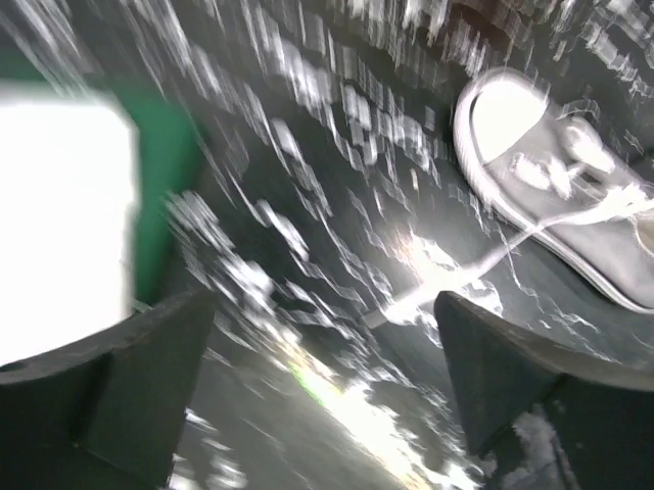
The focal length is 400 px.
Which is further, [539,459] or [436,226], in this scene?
[436,226]

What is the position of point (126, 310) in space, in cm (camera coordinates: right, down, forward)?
(-16.5, 5.1, 32.3)

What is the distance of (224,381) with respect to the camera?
353 millimetres

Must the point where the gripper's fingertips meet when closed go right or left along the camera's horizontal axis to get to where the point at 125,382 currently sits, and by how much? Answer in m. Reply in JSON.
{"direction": "left", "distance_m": 0.042}

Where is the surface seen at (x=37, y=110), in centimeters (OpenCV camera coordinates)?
(-24.4, -11.6, 33.0)

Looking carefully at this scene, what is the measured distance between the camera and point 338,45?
377 millimetres

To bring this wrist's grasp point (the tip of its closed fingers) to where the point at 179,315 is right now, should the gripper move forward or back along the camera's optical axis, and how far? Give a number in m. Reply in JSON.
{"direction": "back", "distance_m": 0.033}

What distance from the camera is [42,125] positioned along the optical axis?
32.8cm

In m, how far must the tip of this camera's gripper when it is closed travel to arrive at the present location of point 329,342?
0.22

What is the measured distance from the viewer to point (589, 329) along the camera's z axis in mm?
357

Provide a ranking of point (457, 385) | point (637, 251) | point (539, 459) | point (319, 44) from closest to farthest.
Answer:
point (539, 459), point (457, 385), point (637, 251), point (319, 44)

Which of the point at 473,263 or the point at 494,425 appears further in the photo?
the point at 473,263

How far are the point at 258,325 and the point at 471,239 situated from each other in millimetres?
208

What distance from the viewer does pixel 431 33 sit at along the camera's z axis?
377 millimetres

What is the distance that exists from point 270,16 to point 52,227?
27.2cm

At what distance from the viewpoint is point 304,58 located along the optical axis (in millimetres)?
376

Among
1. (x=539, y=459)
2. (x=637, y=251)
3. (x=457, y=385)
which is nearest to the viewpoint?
(x=539, y=459)

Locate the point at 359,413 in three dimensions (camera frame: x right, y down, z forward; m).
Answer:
(0.027, 0.146, 0.351)

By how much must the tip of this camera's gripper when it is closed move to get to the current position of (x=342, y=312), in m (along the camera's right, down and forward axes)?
(0.015, 0.038, 0.208)

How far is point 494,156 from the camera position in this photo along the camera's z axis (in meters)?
0.33

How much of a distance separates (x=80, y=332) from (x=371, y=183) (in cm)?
27.0

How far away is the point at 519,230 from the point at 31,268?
413 mm

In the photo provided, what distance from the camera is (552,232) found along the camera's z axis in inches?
13.23

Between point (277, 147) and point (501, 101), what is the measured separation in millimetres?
197

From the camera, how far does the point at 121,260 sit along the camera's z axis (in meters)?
0.32
